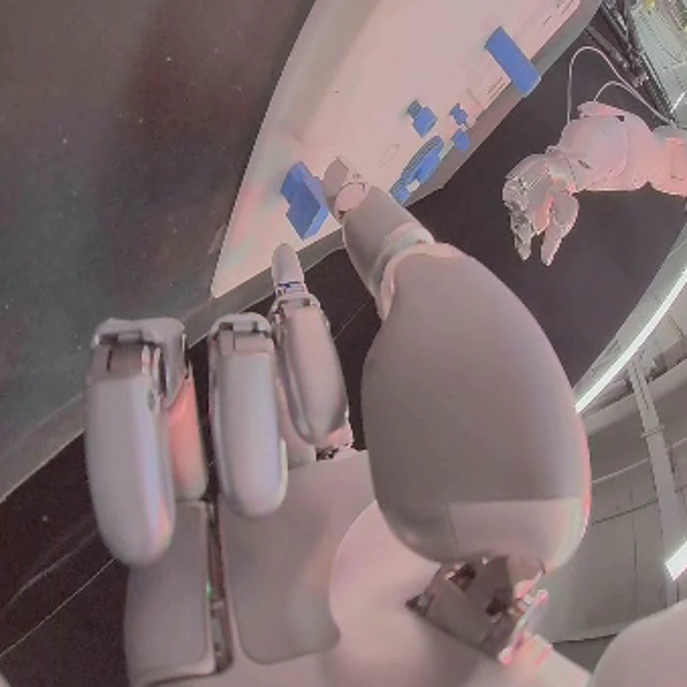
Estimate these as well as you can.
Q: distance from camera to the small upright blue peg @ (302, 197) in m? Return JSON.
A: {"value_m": 0.122}
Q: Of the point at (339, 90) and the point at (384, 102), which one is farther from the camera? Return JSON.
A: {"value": "point at (384, 102)"}
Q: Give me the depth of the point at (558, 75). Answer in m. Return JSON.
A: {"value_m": 0.524}
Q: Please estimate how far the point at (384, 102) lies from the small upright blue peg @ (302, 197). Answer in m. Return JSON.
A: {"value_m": 0.053}
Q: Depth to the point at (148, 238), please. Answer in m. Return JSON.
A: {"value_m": 0.093}
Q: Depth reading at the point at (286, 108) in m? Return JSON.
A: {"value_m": 0.085}
